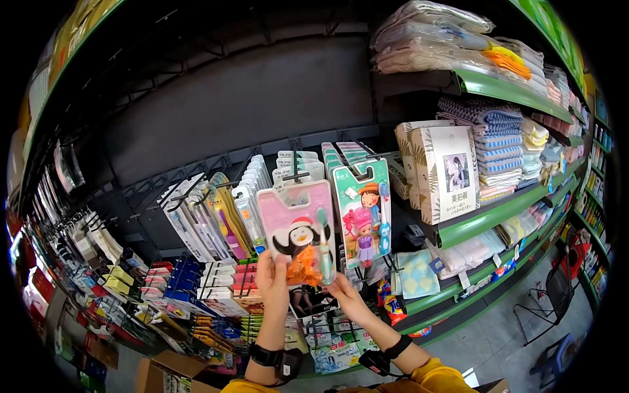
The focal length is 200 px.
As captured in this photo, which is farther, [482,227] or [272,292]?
[482,227]

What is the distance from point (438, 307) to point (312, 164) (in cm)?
87.0

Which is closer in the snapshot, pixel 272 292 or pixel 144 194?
pixel 272 292

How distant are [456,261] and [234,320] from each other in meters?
0.893

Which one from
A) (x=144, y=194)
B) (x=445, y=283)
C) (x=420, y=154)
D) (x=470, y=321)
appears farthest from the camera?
(x=470, y=321)

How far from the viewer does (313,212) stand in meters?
0.286

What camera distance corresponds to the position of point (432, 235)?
334 millimetres

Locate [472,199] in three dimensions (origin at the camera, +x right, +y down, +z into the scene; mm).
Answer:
(328, 5, 316)

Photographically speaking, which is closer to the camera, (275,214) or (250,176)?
(275,214)

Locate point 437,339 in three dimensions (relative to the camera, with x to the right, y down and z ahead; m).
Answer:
(0.978, 1.102, 1.047)

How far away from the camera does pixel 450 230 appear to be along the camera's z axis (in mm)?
318

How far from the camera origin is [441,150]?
0.986 ft

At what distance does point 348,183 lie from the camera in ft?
1.043

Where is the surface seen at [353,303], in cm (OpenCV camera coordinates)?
(7.6, 19.2, 32.6)

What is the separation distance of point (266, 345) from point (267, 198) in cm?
25.2

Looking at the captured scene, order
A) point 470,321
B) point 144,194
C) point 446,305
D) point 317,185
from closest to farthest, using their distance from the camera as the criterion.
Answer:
point 317,185
point 144,194
point 446,305
point 470,321

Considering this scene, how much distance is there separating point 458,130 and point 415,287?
0.459m

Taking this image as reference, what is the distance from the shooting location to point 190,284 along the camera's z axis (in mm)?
543

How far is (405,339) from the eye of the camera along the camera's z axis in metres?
0.285

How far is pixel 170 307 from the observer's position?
1.707 ft

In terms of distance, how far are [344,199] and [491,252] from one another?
697mm

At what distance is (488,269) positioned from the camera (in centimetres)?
51.0

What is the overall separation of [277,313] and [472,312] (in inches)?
59.96
